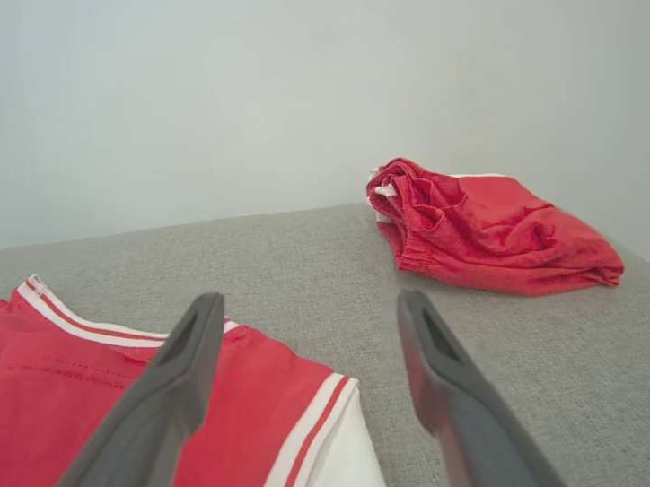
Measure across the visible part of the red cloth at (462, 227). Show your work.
Actual span ~ 16.6 cm
Endpoints: (378, 213), (617, 254)
Span in the image = sqrt((617 - 378)**2 + (254 - 213)**2) = 242 px
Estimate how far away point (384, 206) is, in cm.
34.4
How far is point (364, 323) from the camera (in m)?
0.267
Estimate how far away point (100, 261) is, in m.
0.357
